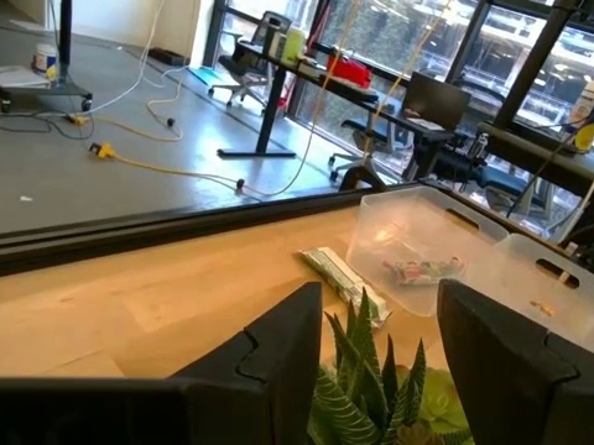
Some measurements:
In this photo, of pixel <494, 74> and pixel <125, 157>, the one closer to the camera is pixel <125, 157>.
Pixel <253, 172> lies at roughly 2.7 m from the camera.
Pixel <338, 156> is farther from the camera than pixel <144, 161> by 0.9 m.
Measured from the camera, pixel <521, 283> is 0.5 m away.
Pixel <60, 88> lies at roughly 2.6 m from the camera.
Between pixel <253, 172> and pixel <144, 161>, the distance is 0.7 m.
